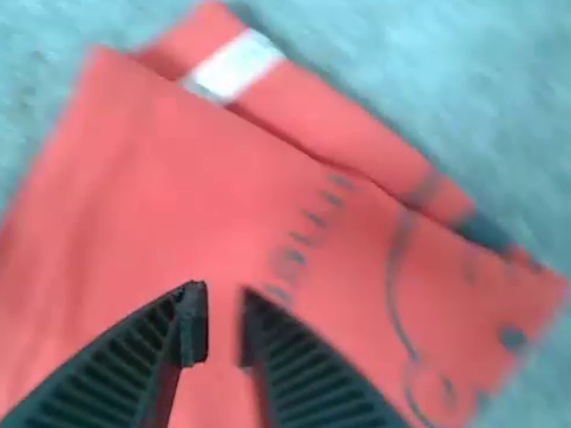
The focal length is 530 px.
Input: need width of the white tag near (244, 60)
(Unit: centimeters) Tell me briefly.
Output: For the white tag near (244, 60), the width is 1.6 cm.
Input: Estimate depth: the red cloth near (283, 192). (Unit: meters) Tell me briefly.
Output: The red cloth near (283, 192) sits 0.187 m from the camera.
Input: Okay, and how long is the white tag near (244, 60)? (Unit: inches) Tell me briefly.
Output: Measured along its longest side, the white tag near (244, 60) is about 1.2 in.
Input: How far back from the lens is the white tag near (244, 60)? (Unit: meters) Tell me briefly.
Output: The white tag near (244, 60) sits 0.181 m from the camera.
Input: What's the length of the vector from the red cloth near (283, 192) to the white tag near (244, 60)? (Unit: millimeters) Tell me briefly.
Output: From the red cloth near (283, 192) to the white tag near (244, 60) it is 47 mm.
